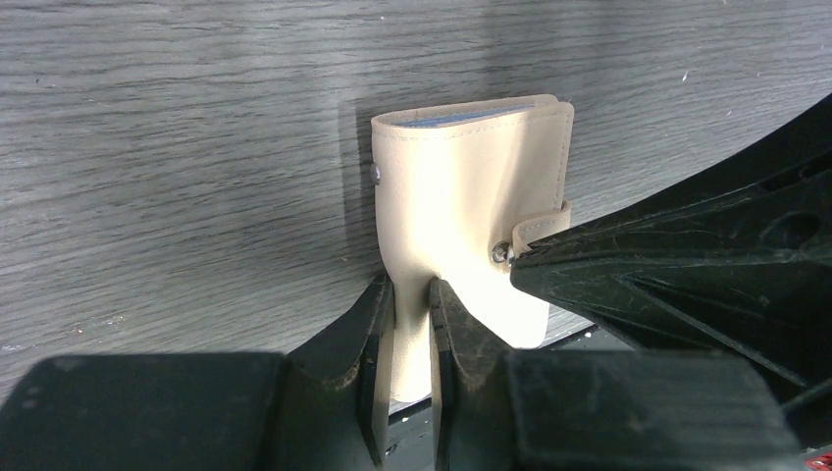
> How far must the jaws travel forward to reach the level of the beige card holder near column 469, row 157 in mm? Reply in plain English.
To be level with the beige card holder near column 469, row 157, the gripper must still advance 17mm.
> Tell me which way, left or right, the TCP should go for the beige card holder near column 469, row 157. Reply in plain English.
To grasp the beige card holder near column 469, row 157, the jaws have to slide right.
